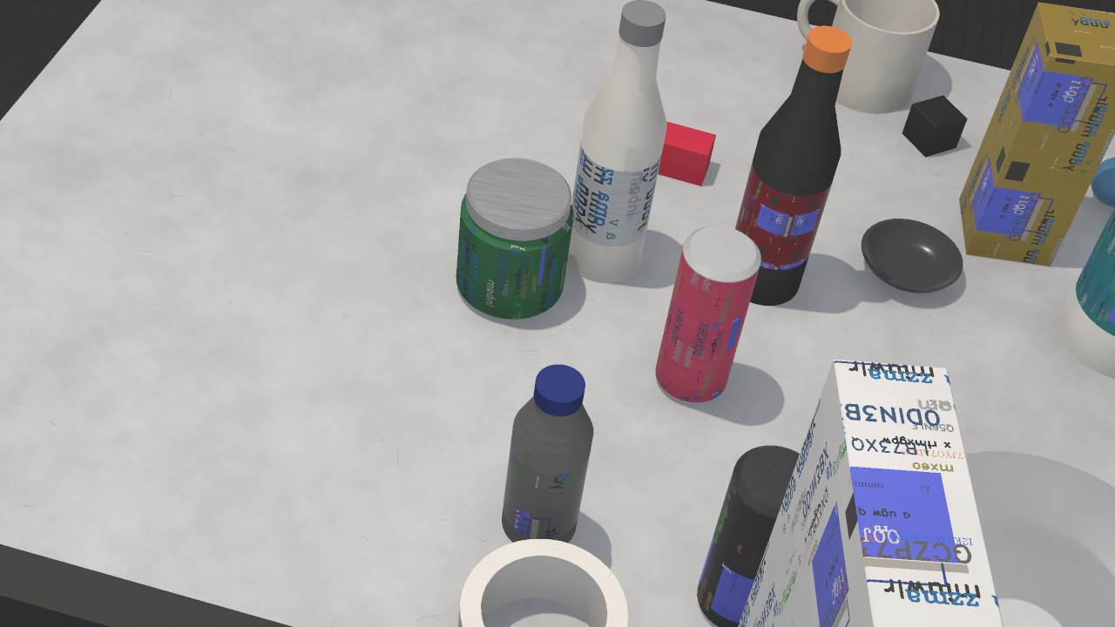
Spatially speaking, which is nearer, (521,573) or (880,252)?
(521,573)

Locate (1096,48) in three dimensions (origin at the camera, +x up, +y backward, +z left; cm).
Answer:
(19.3, -106.8, -39.1)

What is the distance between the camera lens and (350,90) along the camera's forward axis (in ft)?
4.161

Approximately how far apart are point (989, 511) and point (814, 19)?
1835 mm

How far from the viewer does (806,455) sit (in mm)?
732

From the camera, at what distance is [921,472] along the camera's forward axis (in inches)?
25.61

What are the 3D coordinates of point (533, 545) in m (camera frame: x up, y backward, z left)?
(-0.144, -0.909, 0.015)

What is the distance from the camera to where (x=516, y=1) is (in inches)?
54.40

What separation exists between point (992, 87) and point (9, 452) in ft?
2.988

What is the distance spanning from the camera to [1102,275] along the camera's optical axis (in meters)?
1.084

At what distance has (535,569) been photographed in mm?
916

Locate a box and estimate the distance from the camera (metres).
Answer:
[1043,138], 1.109 metres

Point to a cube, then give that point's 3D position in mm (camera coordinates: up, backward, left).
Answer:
(934, 125), at (161, -1260, -323)

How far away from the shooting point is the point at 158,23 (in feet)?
4.281

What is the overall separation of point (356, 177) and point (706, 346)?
1.138 feet

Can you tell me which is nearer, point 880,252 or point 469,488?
point 469,488

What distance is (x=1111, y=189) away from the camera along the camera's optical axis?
1235 mm

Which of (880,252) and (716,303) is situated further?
(880,252)

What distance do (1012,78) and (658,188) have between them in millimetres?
291
